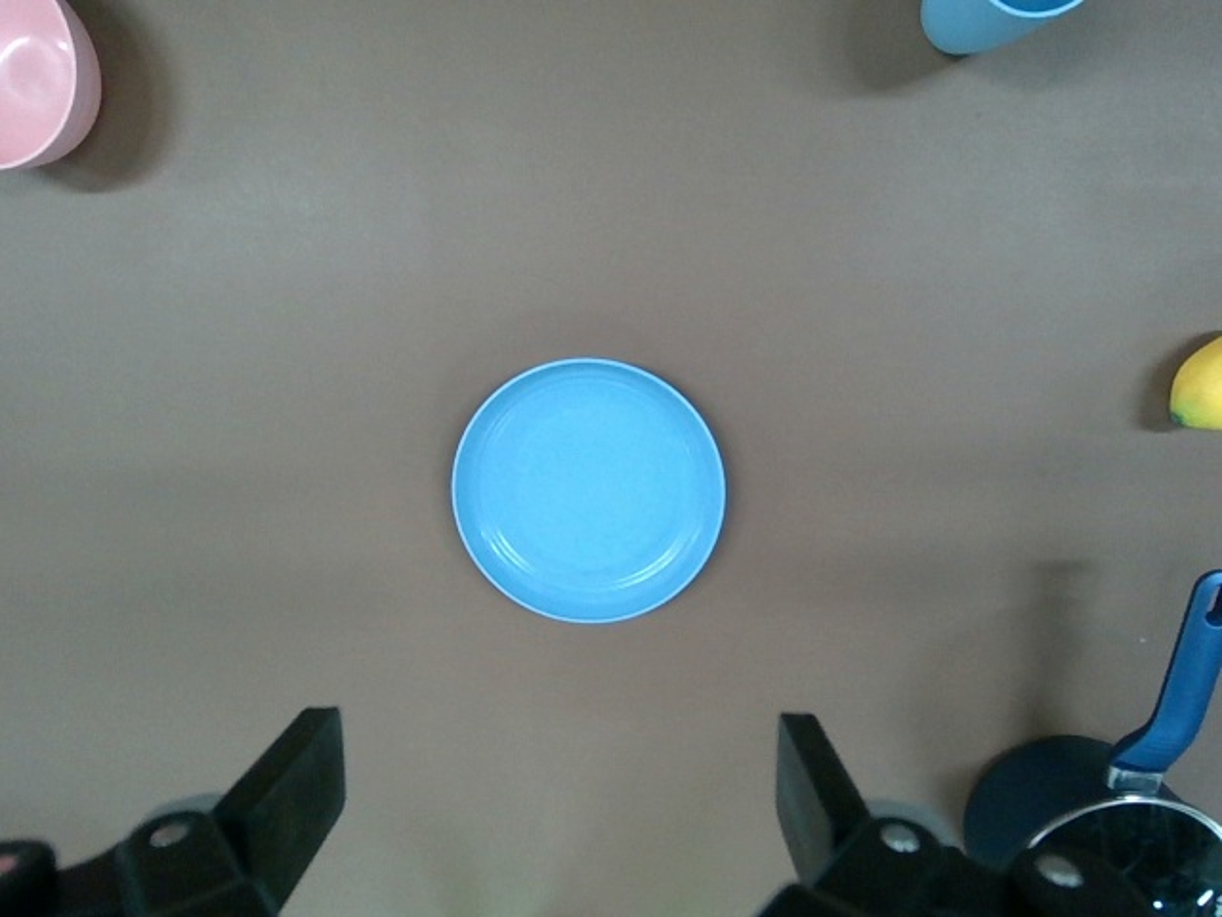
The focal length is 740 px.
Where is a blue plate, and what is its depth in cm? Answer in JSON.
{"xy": [590, 490], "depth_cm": 55.6}
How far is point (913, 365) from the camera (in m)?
0.532
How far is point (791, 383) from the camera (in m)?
0.539
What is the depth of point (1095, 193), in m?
0.502
